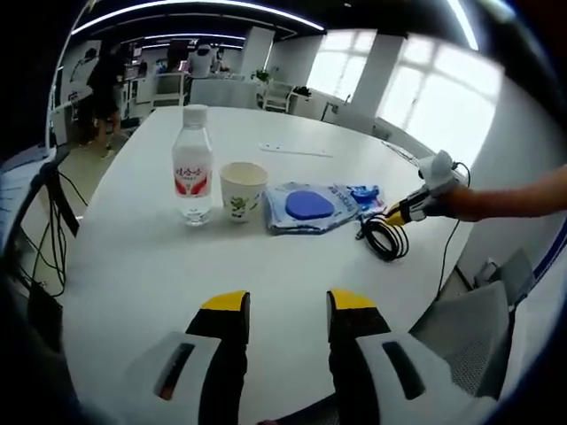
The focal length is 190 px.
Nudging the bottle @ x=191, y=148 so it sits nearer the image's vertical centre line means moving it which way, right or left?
right
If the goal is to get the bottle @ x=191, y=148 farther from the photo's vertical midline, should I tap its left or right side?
right
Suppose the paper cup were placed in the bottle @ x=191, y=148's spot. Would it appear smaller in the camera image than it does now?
no
